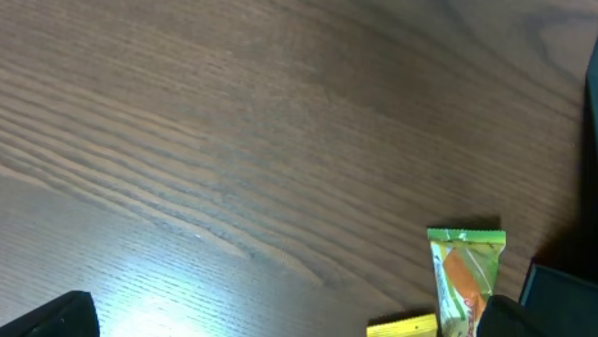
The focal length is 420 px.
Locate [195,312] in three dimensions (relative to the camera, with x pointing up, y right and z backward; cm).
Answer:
(-11.0, -8.0, -31.7)

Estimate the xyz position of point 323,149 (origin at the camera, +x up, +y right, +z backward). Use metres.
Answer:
(0.015, 0.019, -0.327)

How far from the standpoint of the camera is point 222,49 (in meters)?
0.320

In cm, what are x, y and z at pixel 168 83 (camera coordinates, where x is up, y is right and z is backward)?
(6.5, -10.1, -31.7)

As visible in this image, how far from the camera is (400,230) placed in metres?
0.331

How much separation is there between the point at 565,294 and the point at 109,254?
1.102ft

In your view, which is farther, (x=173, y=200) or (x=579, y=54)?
(x=579, y=54)

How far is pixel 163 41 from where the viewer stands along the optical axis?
0.317 meters

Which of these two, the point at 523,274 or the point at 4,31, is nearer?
the point at 4,31

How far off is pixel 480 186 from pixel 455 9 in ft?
0.471

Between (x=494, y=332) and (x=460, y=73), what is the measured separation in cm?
28.4

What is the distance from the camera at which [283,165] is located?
324 mm

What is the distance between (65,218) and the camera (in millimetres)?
309

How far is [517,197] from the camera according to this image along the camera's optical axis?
0.340 m

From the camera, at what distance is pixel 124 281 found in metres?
0.312

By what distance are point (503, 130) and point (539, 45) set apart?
76 millimetres

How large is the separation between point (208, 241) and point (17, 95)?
0.183 metres

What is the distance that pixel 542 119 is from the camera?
343 mm

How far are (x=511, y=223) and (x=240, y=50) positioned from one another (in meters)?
0.257

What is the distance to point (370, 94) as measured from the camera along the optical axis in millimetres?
330
